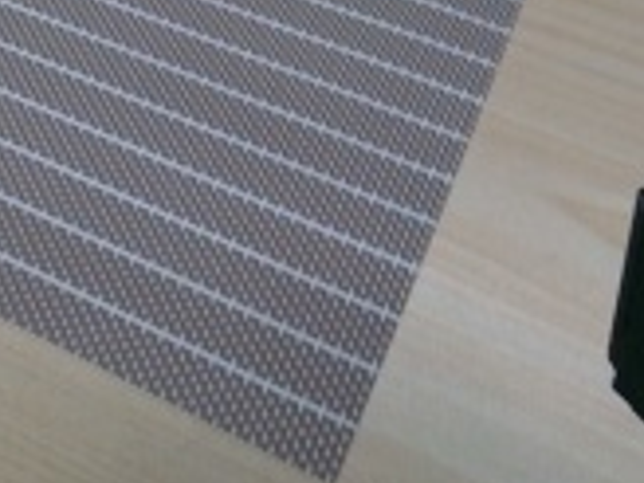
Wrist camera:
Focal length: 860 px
Question: How much extra depth does point (410, 84) have over point (202, 276), in millimeters?
Answer: 33

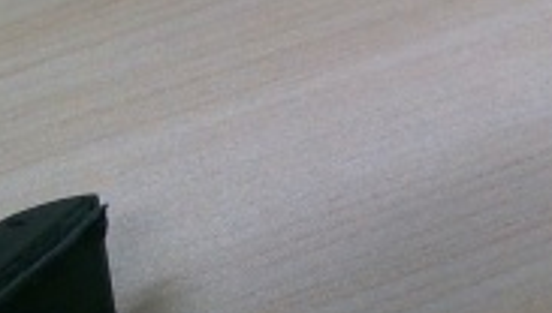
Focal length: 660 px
Question: How much extra depth does point (215, 19) have over point (188, 311), in millimeters?
Answer: 27

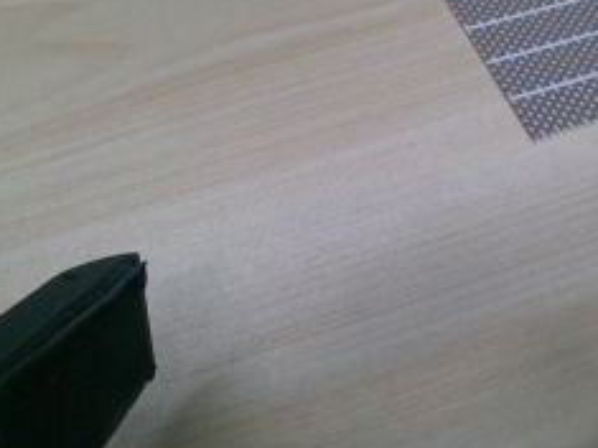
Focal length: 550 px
Question: How much extra depth does point (64, 179) have over point (100, 322), in millimeters?
Answer: 54

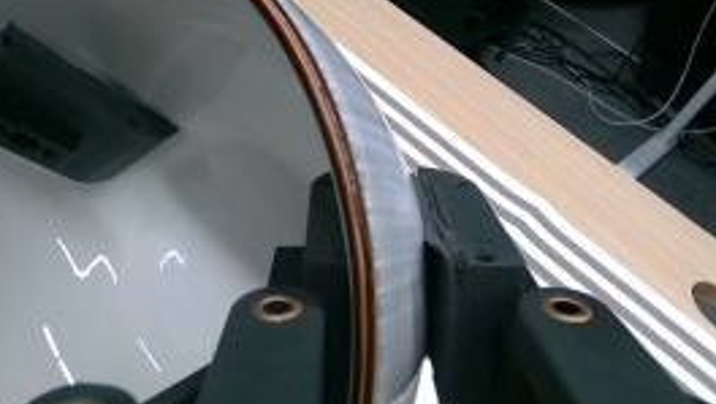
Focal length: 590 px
Question: How much extra depth does point (663, 117) have over point (532, 150), in millimeters?
Answer: 1499

